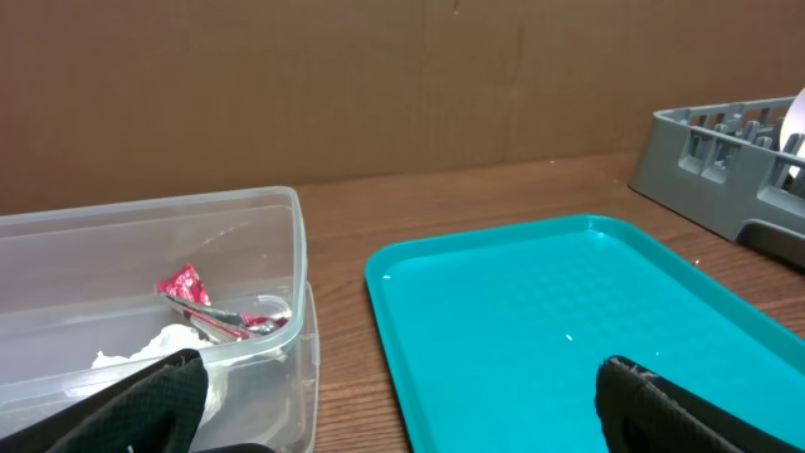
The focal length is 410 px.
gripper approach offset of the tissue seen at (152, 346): 147 millimetres
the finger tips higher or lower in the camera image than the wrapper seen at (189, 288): lower
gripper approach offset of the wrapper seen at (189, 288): 202 millimetres
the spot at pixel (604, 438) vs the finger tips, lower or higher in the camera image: lower
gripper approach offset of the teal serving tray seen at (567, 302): 228 millimetres
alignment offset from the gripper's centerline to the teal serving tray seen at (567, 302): right: 147 millimetres; down: 148 millimetres
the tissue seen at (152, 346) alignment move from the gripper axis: left: 175 millimetres; down: 128 millimetres
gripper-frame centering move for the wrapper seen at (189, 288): left: 173 millimetres; down: 117 millimetres
